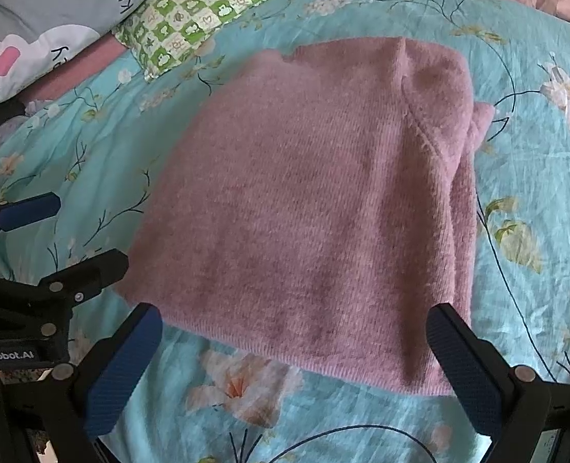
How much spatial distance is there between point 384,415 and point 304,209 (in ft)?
0.395

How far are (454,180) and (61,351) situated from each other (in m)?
0.217

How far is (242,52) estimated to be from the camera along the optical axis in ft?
1.372

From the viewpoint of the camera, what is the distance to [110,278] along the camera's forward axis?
5.86 inches

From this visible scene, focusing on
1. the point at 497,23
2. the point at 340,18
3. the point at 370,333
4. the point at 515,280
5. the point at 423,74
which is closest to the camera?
the point at 370,333

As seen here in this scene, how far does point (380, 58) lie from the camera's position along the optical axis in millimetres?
234

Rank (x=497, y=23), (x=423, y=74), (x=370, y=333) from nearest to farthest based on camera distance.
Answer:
1. (x=370, y=333)
2. (x=423, y=74)
3. (x=497, y=23)

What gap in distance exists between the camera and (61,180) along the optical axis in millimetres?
339

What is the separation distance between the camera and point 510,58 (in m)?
0.250

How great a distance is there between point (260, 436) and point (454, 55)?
31.2 cm

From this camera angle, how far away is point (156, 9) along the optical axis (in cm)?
45.6

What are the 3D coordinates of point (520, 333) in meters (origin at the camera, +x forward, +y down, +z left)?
(0.144, 0.064, -0.141)

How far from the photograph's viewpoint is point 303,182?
0.569ft

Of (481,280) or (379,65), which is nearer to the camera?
(481,280)

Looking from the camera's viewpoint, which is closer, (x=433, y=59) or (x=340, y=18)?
(x=433, y=59)

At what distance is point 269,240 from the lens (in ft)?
0.547

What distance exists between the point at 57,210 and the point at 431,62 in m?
0.329

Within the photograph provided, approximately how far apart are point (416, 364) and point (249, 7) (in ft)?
1.955

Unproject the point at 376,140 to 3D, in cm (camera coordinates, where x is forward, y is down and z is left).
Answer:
(17.8, -5.4, -5.5)

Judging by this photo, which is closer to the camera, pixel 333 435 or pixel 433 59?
pixel 333 435

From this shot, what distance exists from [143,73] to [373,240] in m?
0.554

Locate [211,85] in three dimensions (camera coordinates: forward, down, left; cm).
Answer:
(38.8, -19.7, 10.1)

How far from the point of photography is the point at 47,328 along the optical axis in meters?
0.094
